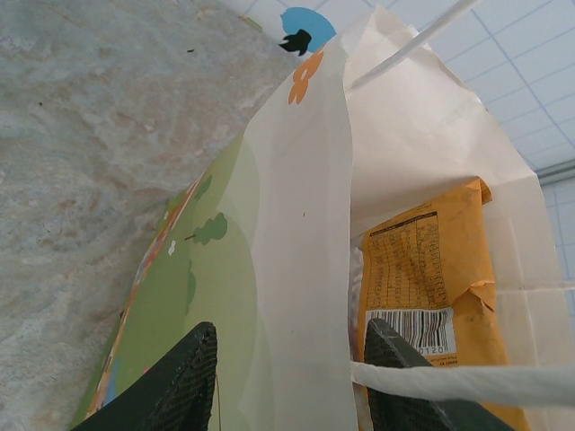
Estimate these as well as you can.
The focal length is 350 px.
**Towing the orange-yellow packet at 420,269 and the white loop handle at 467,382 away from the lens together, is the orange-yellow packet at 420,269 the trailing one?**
no

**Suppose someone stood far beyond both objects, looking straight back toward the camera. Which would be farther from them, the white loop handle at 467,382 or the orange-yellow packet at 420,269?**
the white loop handle

